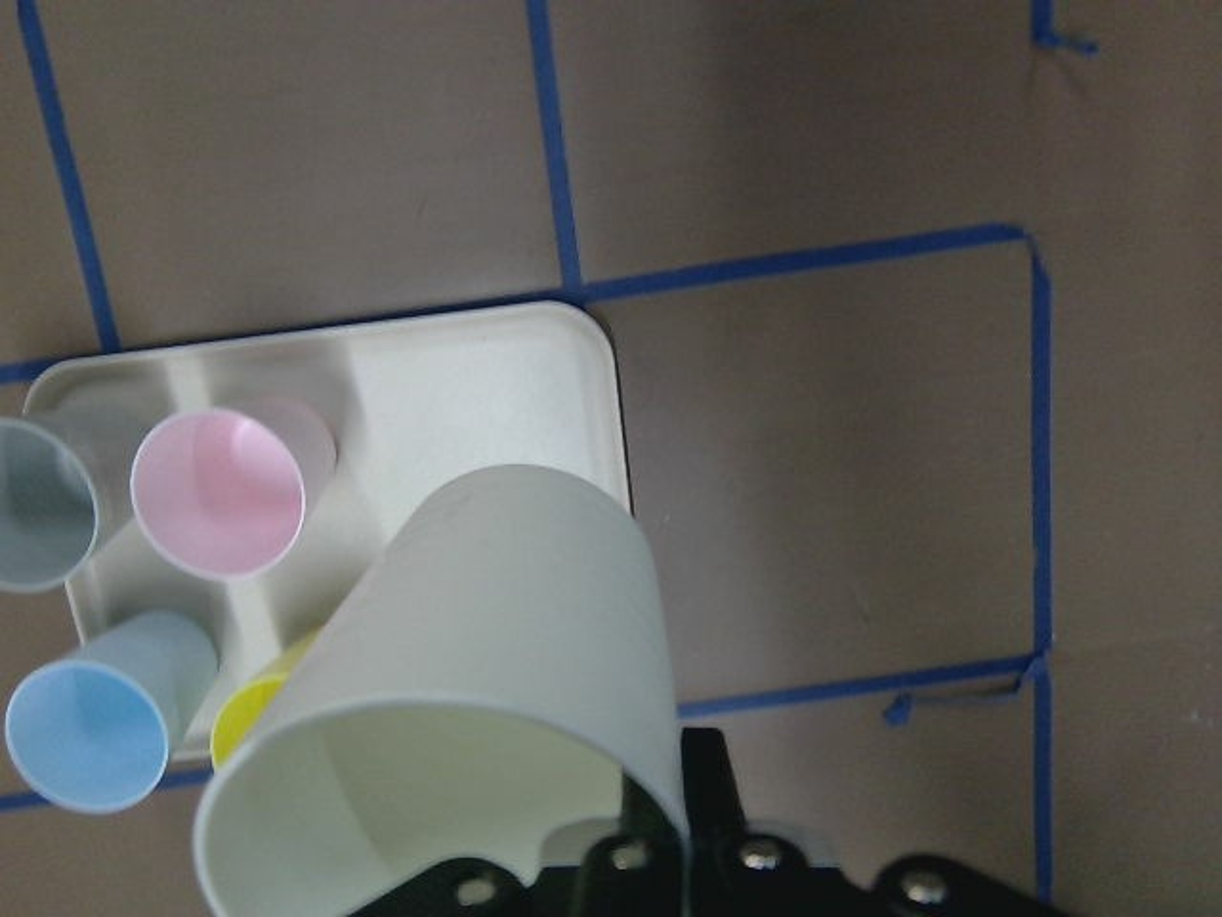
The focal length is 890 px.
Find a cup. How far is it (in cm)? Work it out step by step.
Location: (96, 721)
Endpoints: (82, 647), (156, 782)
Apparent size = √((156 − 82)² + (782 − 647)²) = 154 px
Actual size ≈ 7.5 cm
Depth = focal length × actual size / apparent size = 890 × 7.5 / 154 = 43.3 cm
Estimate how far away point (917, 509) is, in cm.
48.6
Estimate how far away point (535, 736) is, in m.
0.177
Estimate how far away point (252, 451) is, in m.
0.455
